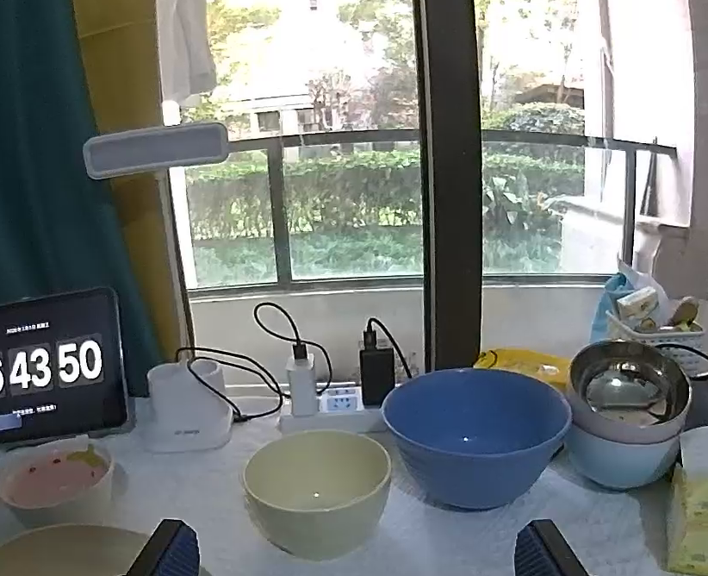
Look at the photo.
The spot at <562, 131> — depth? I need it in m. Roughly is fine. ~2.19 meters.
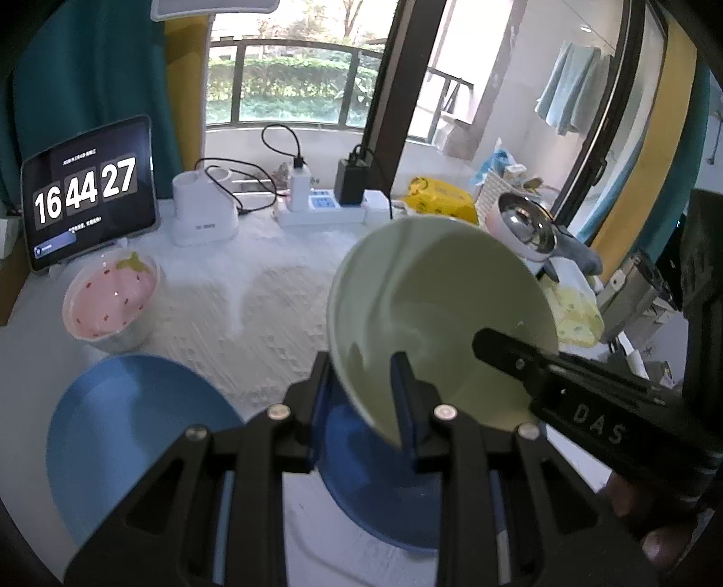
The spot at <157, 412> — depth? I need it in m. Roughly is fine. ~0.17 meters.
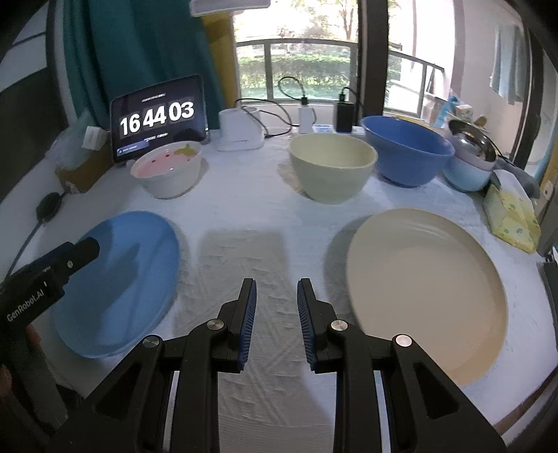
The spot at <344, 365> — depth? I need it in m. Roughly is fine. ~0.06 meters.
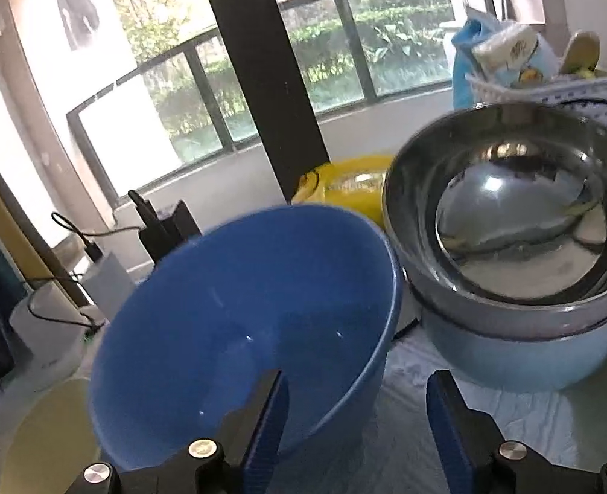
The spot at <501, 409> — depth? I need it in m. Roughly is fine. ~0.15 meters.
